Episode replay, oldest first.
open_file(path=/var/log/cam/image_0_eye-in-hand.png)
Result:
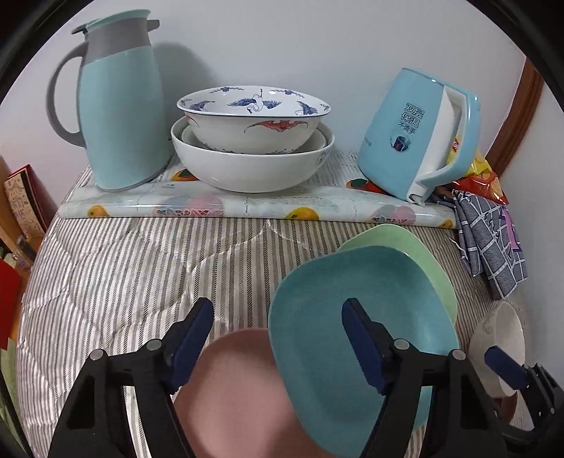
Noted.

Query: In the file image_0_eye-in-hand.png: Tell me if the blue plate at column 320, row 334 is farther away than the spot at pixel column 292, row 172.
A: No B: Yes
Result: A
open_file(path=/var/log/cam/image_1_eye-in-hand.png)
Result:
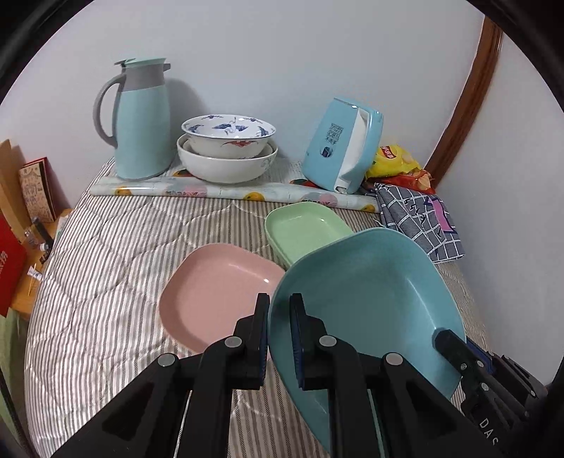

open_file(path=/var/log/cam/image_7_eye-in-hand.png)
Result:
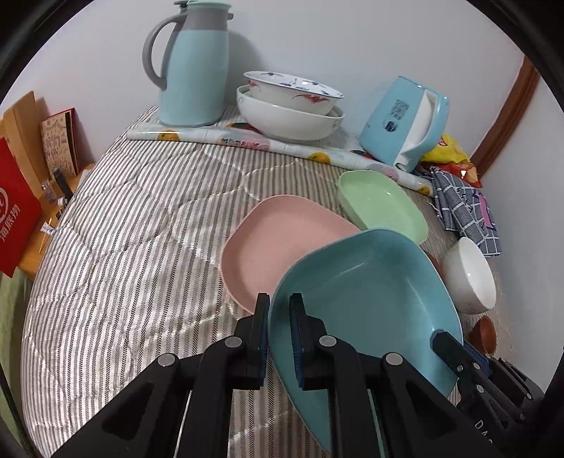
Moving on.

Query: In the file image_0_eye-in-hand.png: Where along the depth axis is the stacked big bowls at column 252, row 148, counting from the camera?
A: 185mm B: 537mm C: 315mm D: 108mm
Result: A
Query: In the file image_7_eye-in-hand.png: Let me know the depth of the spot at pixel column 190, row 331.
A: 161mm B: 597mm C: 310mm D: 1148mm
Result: A
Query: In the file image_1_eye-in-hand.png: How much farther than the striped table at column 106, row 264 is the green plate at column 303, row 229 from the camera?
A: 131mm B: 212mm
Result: A
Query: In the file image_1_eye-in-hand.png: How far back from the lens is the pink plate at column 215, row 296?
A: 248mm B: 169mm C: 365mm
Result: A
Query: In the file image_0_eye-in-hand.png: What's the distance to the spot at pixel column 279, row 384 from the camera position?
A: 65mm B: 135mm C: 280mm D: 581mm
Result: B
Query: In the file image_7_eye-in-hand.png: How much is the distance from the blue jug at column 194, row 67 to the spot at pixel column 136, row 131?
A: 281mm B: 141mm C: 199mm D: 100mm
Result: B
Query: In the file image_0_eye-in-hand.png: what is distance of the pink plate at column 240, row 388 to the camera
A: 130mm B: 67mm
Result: A
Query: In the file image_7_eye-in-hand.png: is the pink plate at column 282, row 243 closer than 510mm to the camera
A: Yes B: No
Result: A
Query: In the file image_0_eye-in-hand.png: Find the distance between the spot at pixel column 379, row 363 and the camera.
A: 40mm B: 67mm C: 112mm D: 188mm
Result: B
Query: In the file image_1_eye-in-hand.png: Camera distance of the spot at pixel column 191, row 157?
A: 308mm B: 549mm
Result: A
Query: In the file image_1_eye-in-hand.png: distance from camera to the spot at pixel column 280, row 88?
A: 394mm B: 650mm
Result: A
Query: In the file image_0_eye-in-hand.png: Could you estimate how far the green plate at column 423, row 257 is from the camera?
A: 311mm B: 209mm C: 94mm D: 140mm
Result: B
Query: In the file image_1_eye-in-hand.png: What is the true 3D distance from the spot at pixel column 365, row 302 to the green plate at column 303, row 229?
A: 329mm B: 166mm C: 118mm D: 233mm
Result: D
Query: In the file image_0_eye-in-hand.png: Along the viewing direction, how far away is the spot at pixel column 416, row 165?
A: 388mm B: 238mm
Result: B
